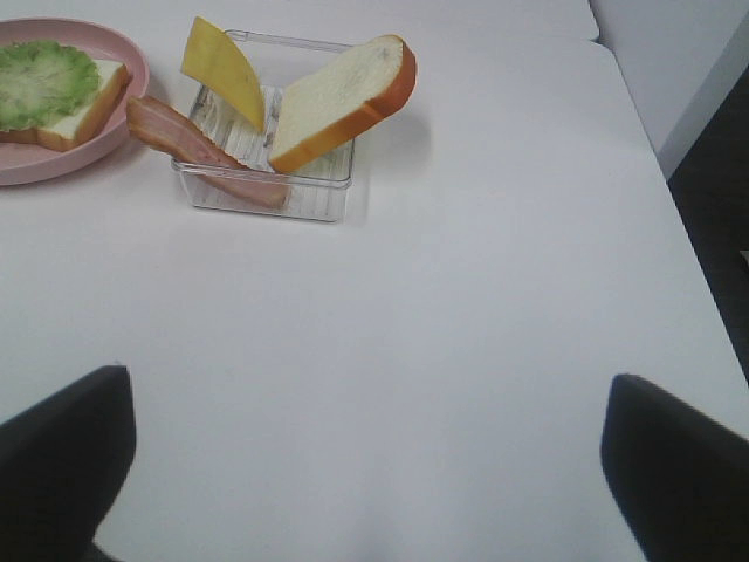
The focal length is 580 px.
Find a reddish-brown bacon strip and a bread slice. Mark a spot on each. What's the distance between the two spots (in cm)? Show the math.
Reddish-brown bacon strip: pixel (162, 128), depth: about 41.5 cm
Bread slice: pixel (368, 82), depth: about 44.4 cm
Gap across the image: about 15.1 cm
Depth gap = 44.4 - 41.5 = 2.9 cm
Straight-line distance = sqrt(gap across the image^2 + depth gap^2) = sqrt(15.1^2 + 2.9^2) = 15.4 cm
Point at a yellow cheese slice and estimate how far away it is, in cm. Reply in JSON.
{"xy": [214, 61], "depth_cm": 49.1}
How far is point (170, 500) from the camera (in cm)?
32.2
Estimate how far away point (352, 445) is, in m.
0.349
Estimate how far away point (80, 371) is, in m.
0.364
